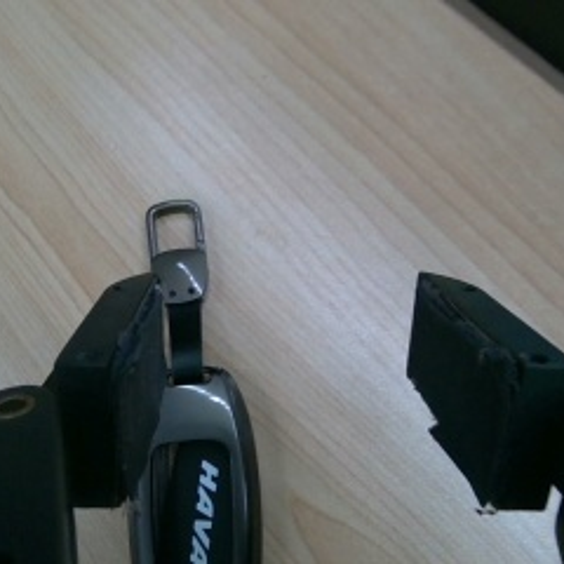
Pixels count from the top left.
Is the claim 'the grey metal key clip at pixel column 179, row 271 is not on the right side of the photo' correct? yes
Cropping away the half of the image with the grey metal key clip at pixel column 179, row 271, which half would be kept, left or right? right
